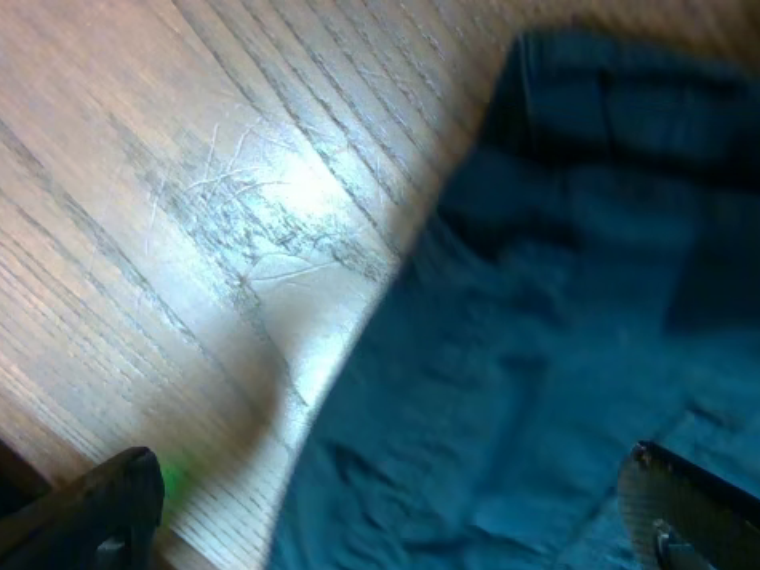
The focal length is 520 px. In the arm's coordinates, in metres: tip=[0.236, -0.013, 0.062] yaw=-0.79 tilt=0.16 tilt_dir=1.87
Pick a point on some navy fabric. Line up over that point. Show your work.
Navy fabric: pixel (640, 295)
Where the gripper would land: (423, 306)
Gap right in the picture ≈ 0.064 m
Gap up in the picture ≈ 0.009 m
Picture right, in the arm's axes = (cos(yaw), sin(yaw)) = (cos(-0.79), sin(-0.79)) = (0.704, -0.710)
Picture up, in the arm's axes = (-sin(yaw), cos(yaw)) = (0.710, 0.704)
Move = gap right * picture right + gap up * picture up = 0.064 * (0.704, -0.710) + 0.009 * (0.710, 0.704) = (0.051, -0.039) m
New position = tip + move = (0.236, -0.013) + (0.051, -0.039) = (0.287, -0.052) m
Distance to move = sqrt(0.051^2 + (-0.039)^2) = 0.064 m
Lined up before the move (within 0.02 m)? 0.064 >= 0.02, so no
